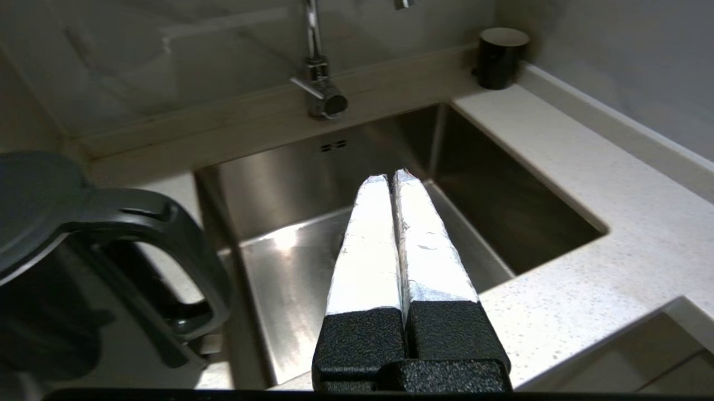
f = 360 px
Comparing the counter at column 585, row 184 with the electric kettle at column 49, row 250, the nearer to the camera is the electric kettle.
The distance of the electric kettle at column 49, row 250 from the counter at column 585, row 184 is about 61.6 cm.
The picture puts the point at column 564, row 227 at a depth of 54.6 cm.
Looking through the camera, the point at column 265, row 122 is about 67.4 cm away.
